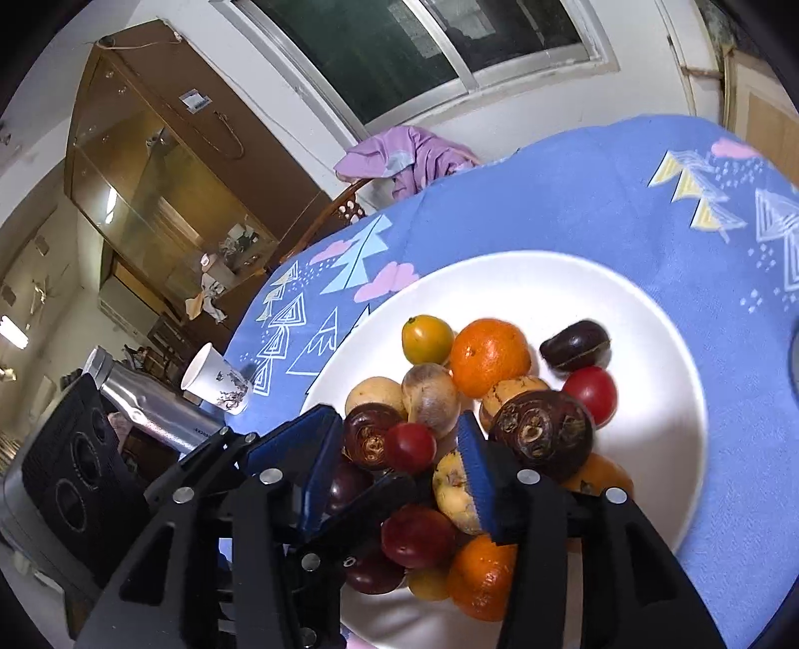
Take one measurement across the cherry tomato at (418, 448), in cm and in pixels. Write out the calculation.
True size: about 2.7 cm
Opposite edges: (384, 448), (437, 448)
Size in the image = 437 - 384 = 53 px
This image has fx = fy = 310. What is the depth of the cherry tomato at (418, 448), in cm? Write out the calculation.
Depth = focal length * true size / size in the image = 310 * 2.7 / 53 = 15.8 cm
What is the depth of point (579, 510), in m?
0.07
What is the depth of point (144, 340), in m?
3.35
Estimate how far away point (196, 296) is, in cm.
154.5
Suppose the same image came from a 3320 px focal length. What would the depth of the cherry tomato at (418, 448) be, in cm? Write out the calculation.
Depth = focal length * true size / size in the image = 3320 * 2.7 / 53 = 169.1 cm
